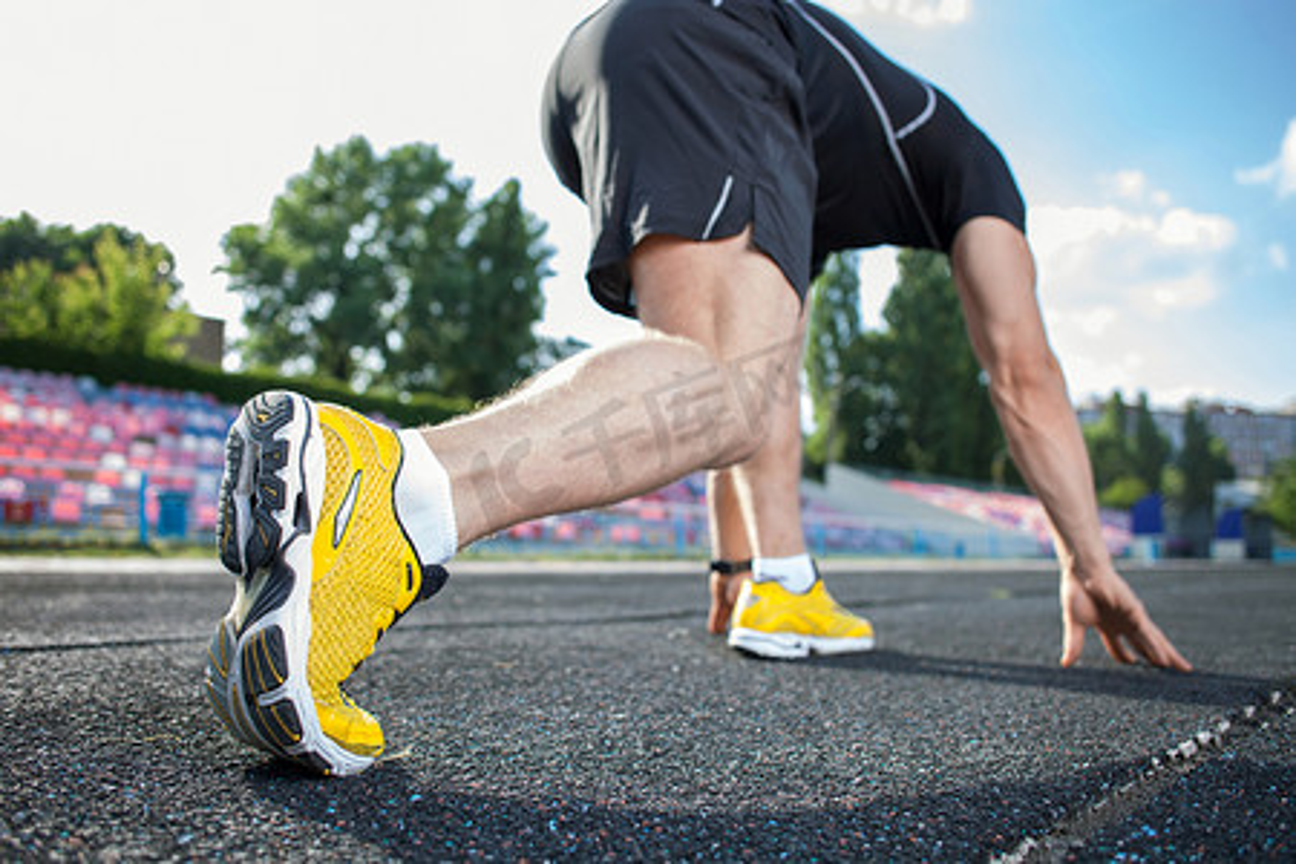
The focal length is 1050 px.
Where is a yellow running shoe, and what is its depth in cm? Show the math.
Location: (309, 577)
Edge pixels: (300, 761), (315, 404)
Apparent span = sqrt((315 - 300)^2 + (761 - 404)^2) = 357 px
Physical span: about 27.9 cm
Distance = focal length * physical span / apparent span = 1050 * 27.9 / 357 = 82.1 cm
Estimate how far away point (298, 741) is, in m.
0.802
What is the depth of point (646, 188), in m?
1.140
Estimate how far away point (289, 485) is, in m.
0.815
